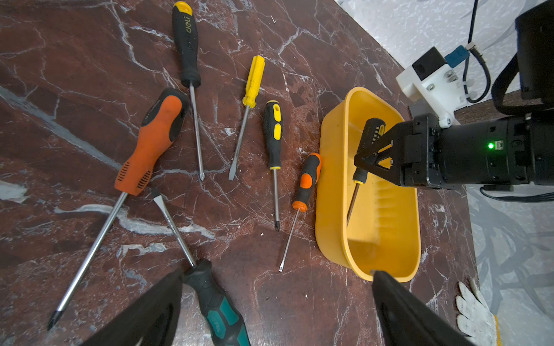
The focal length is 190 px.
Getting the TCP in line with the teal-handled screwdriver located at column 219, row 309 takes 0.050 m to the left and 0.093 m down.
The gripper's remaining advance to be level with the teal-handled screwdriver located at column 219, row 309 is 0.041 m.
